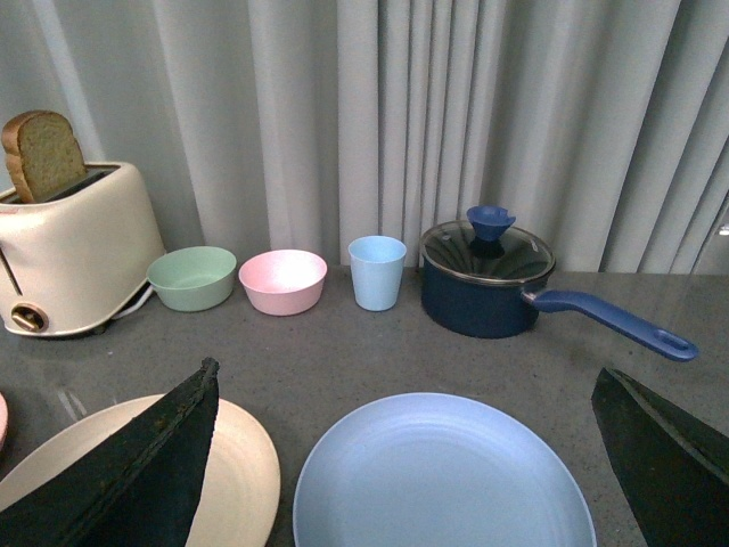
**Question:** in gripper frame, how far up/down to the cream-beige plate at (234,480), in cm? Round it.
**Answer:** Move 26 cm down.

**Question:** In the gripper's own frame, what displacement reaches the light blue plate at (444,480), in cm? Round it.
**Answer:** Move the gripper 6 cm to the right, 27 cm down and 17 cm forward.

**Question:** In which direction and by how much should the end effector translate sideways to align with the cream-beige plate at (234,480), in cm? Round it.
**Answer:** 12 cm to the left.

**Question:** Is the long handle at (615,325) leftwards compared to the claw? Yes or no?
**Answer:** no

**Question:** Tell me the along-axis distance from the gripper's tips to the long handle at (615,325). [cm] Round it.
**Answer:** About 29 cm.

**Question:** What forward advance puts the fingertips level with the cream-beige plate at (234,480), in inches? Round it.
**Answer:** That'd be 7 in.

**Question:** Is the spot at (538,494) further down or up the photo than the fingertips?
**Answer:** The spot at (538,494) is further down in the photo.

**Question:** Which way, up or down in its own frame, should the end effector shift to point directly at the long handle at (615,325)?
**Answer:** In gripper coordinates, pointing straight at the long handle at (615,325) requires the gripper to move down.

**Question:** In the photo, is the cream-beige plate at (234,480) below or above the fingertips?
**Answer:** In the photo, the cream-beige plate at (234,480) is below the fingertips.

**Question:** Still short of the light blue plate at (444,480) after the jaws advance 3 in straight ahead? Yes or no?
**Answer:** yes

